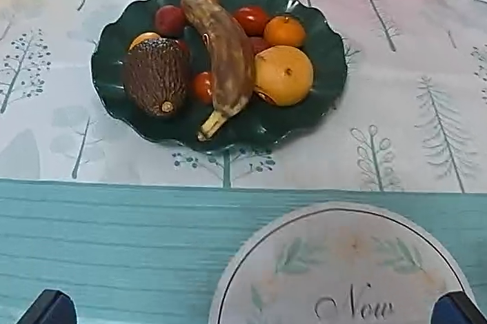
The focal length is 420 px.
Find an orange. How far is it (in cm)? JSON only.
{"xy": [283, 29], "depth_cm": 39.6}
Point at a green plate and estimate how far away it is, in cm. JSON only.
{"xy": [260, 126], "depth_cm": 36.0}
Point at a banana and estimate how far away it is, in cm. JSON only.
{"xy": [225, 42], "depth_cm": 33.7}
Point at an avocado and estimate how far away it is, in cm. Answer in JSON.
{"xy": [156, 67], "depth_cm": 32.6}
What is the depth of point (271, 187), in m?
0.339
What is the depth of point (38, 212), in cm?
31.3
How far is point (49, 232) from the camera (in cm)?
30.4
